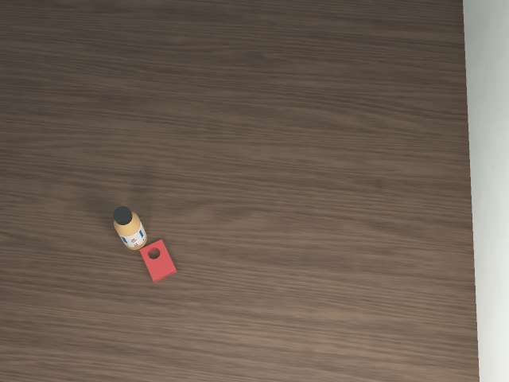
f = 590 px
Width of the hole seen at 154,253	2.3cm
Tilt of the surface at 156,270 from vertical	90 degrees
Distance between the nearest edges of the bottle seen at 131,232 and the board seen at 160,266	0.6cm
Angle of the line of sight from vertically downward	25 degrees
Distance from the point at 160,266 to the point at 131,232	9.0cm
